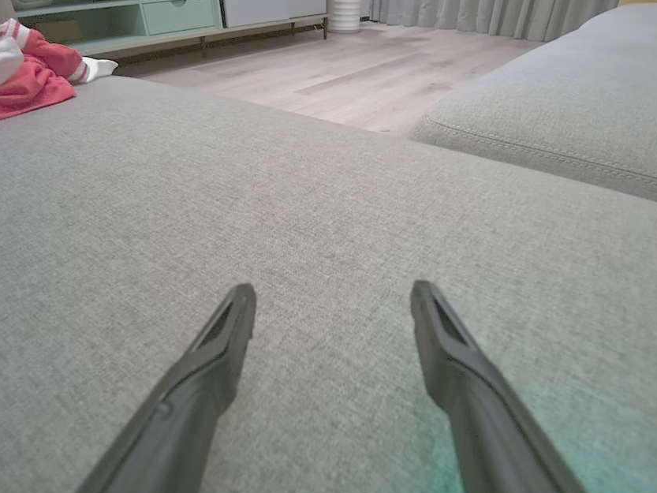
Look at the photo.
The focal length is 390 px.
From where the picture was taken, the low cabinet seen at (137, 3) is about 181 centimeters away.
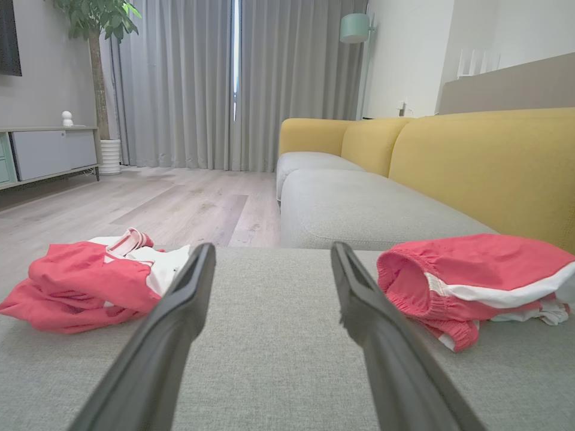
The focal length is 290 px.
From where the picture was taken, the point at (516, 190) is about 81 centimeters away.
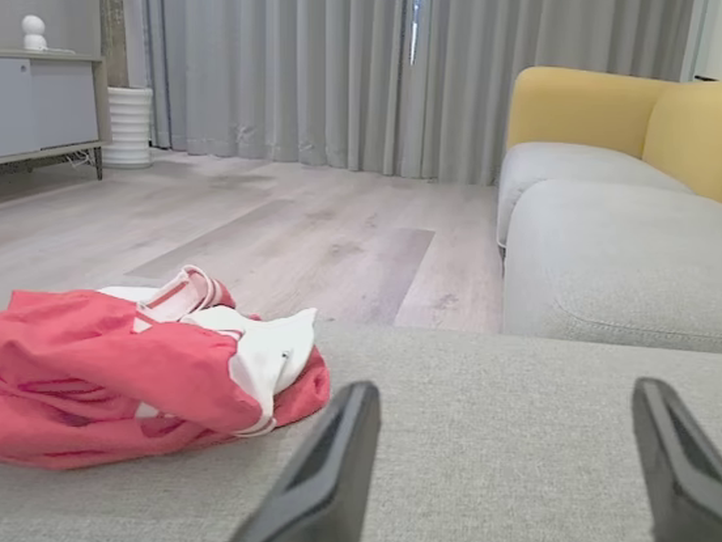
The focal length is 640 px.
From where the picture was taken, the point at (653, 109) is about 267 centimeters away.
